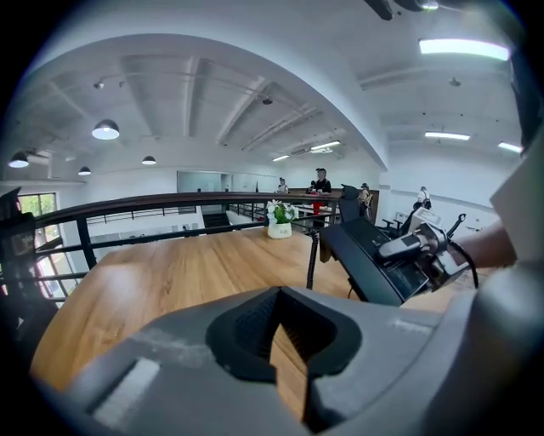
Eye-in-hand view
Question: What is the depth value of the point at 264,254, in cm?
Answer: Estimated at 55.2 centimeters.

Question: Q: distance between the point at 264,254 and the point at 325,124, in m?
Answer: About 4.197 meters, straight-line.

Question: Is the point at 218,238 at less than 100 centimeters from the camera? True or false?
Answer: true

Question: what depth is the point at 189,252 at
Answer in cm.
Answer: 51.1 centimeters or so.

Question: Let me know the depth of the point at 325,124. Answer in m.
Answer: About 3.096 meters.

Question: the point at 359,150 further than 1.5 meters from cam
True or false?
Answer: true

